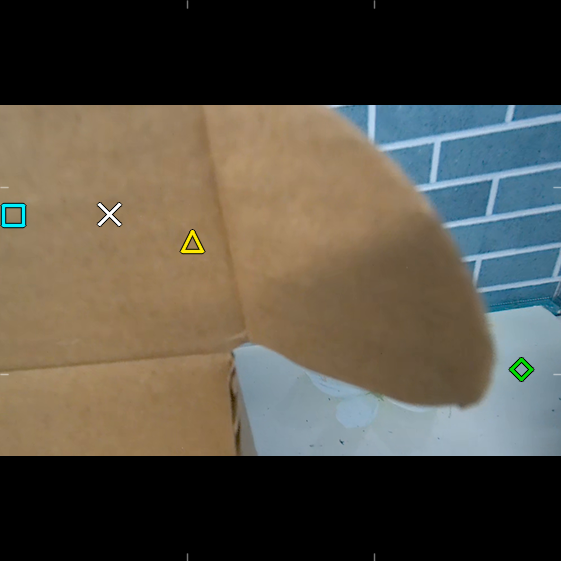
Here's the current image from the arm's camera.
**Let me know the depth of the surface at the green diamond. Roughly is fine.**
15 inches

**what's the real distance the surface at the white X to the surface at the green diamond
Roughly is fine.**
16 inches

